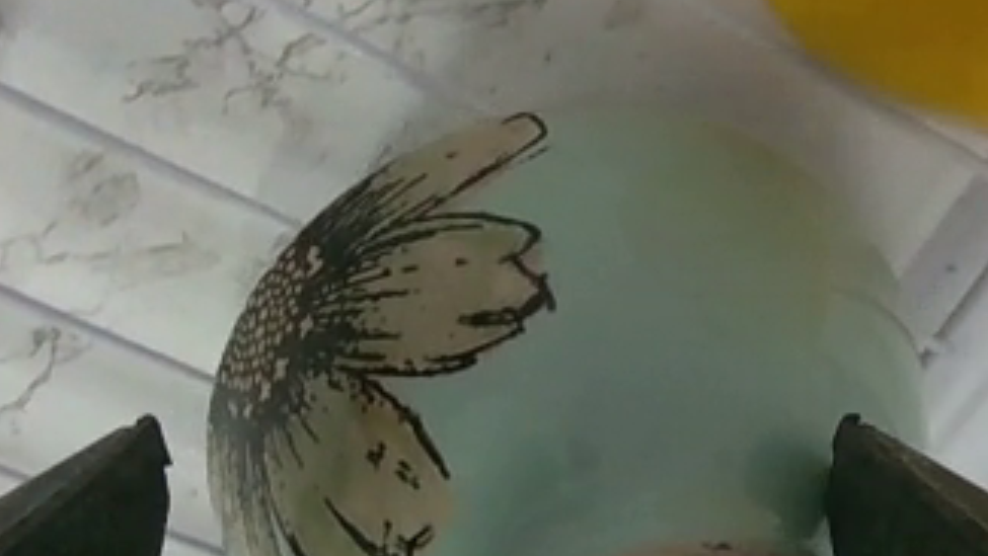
- the racked mint bowl seen at 576,475 separation from fingertips: 0.6 in
